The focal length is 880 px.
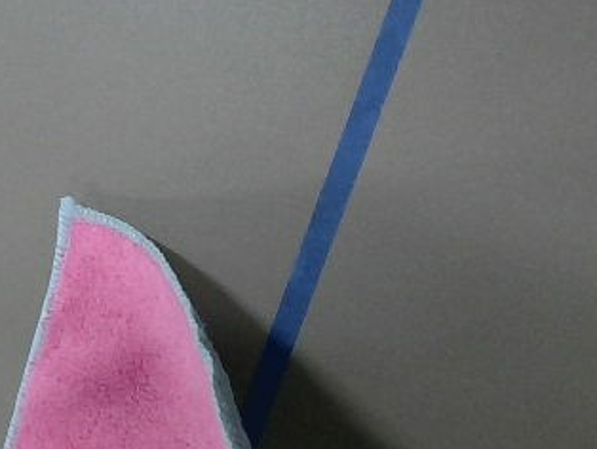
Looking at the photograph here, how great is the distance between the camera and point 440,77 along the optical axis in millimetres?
288

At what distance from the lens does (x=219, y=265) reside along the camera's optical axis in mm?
314

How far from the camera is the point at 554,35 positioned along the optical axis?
0.28m

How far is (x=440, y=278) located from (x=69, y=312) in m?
0.14

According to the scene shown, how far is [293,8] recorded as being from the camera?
30.8 centimetres

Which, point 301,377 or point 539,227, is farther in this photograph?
point 301,377

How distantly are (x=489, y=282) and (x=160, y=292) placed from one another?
0.12m

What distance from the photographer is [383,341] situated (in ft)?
0.95

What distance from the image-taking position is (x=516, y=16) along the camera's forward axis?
28.1 cm

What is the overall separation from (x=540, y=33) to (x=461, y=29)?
0.02 m

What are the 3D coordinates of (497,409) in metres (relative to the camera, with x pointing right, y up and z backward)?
(0.061, -0.058, -0.277)

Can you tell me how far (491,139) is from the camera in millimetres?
282

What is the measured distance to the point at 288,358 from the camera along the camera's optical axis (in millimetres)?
303

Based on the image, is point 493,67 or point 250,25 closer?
point 493,67

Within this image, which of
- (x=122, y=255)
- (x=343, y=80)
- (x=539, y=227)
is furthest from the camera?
(x=122, y=255)

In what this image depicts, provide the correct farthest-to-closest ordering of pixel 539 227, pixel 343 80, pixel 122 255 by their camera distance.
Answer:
pixel 122 255 > pixel 343 80 > pixel 539 227

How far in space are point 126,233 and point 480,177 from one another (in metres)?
0.13

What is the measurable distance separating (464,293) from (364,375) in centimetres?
4.3

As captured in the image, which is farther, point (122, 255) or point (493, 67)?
point (122, 255)

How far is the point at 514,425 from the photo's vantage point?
0.902 ft

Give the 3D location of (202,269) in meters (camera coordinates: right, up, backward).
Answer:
(-0.035, -0.016, -0.317)

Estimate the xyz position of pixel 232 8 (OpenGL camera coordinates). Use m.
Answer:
(-0.024, 0.077, -0.317)

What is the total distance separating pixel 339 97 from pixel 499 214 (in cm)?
6.6
